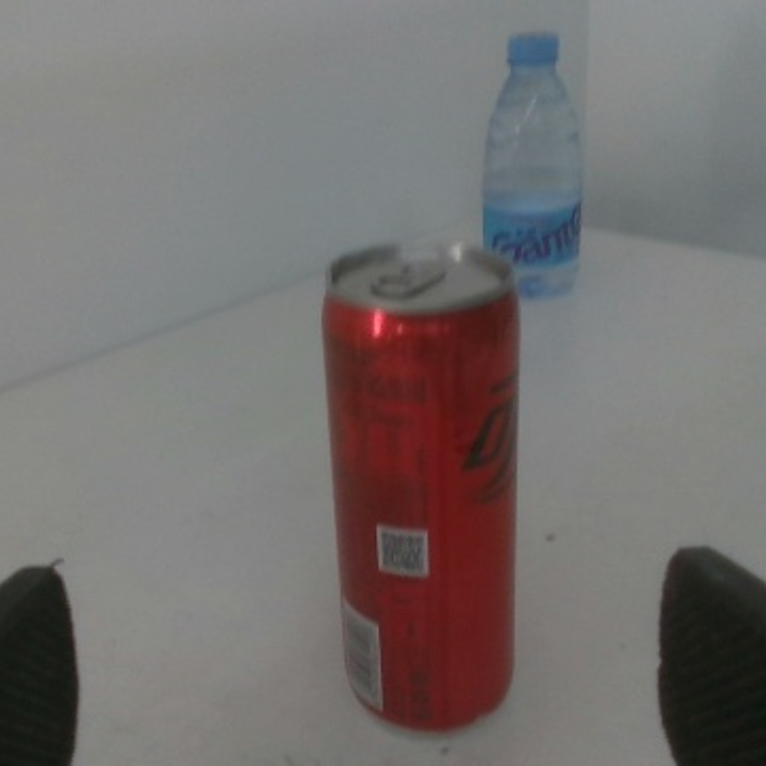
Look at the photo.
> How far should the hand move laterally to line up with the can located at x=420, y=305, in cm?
2 cm to the right
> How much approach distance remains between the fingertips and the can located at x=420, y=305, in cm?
13 cm
